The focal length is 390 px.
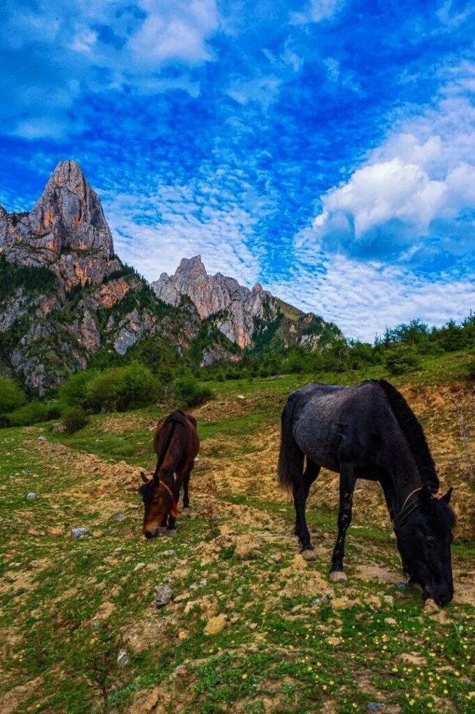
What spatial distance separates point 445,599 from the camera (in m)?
5.57

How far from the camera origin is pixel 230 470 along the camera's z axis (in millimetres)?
19797

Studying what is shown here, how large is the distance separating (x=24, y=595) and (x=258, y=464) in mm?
13864

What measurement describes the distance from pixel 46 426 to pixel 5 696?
4919cm

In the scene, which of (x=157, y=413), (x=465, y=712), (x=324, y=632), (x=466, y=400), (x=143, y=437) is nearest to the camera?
(x=465, y=712)

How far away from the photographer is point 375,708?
3605 mm

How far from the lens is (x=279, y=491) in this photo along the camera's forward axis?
16109 millimetres

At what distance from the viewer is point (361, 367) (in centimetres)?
4925

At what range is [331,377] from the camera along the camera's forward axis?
47.0 meters

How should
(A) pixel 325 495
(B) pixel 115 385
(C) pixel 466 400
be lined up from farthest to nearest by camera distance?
1. (B) pixel 115 385
2. (C) pixel 466 400
3. (A) pixel 325 495

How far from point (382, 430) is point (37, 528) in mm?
10258

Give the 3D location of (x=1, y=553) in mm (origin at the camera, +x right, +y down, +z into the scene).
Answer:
(-5783, 4827, 9531)

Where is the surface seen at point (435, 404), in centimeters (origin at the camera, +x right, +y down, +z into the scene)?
(1033, 249, 2027)

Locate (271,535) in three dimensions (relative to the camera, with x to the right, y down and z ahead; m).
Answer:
(0.84, 4.33, 9.45)

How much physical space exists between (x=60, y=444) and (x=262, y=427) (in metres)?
15.4

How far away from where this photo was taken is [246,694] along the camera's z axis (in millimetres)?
3998

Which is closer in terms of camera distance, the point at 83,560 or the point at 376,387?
the point at 376,387

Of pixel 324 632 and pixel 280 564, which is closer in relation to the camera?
pixel 324 632

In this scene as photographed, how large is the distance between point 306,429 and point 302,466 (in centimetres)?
129

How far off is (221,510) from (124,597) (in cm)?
555

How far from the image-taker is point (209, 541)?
8773 millimetres

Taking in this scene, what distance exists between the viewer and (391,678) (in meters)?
4.02
